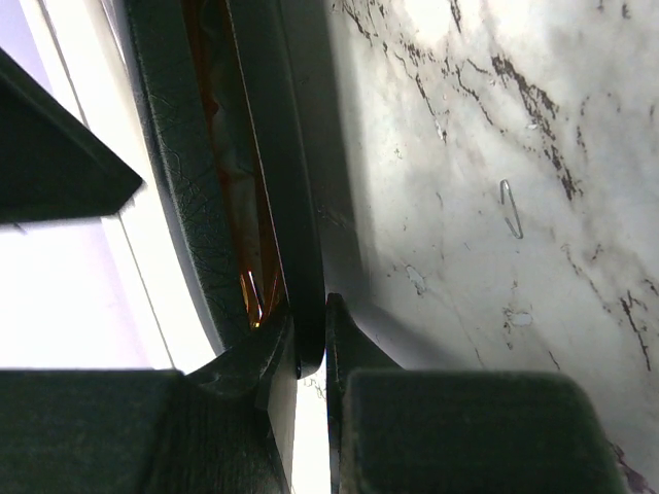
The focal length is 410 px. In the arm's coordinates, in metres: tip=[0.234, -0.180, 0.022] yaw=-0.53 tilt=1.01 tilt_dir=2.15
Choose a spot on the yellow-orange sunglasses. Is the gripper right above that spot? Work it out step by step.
Yellow-orange sunglasses: pixel (250, 271)
Spot straight below the gripper: (333, 295)
Offset right in the picture ≈ -0.018 m
Offset up in the picture ≈ 0.010 m
Picture right, in the arm's axes = (cos(yaw), sin(yaw)) = (cos(-0.53), sin(-0.53)) = (0.863, -0.506)
Picture up, in the arm's axes = (-sin(yaw), cos(yaw)) = (0.506, 0.863)
Move = offset right × picture right + offset up × picture up = -0.018 × (0.863, -0.506) + 0.010 × (0.506, 0.863) = (-0.010, 0.018) m
Target = tip + move = (0.234, -0.180) + (-0.010, 0.018) = (0.224, -0.162) m
Length of the move = √((-0.010)² + 0.018²) = 0.021 m
Lined up (within 0.02 m)? 0.021 ≥ 0.02, so no
